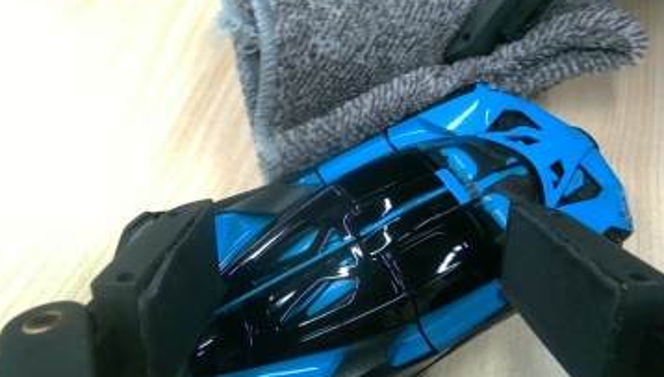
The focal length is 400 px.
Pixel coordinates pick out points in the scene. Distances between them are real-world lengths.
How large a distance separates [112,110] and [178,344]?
0.136 m

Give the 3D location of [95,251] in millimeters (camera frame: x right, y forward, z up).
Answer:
(-82, 137, -22)

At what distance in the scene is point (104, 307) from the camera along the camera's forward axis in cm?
6.0

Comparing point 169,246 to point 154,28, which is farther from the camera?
point 154,28

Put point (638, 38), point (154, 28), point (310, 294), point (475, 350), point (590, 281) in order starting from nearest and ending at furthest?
1. point (590, 281)
2. point (310, 294)
3. point (475, 350)
4. point (638, 38)
5. point (154, 28)

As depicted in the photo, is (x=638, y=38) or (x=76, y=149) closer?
(x=638, y=38)

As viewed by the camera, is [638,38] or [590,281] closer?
[590,281]

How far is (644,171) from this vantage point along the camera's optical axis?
15.0 cm

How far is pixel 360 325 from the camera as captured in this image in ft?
0.277

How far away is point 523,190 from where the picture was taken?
105 millimetres

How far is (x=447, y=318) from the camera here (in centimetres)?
8.9

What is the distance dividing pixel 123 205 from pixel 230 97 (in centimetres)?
6.3

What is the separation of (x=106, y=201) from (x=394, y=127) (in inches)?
4.26

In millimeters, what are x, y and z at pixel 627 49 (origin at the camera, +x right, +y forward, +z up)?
(101, 141, 48)

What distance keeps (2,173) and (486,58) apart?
0.189 m

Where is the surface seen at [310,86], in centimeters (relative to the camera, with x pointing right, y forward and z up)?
(-0.7, 12.8, 3.2)

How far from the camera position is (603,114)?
16.5 centimetres

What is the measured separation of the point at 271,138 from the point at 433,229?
0.061 metres

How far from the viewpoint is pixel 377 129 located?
13.5 cm

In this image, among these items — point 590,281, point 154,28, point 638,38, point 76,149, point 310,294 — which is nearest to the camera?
point 590,281

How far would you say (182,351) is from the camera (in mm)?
70

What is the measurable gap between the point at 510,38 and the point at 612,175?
2.31 inches

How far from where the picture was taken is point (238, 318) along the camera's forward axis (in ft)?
0.277
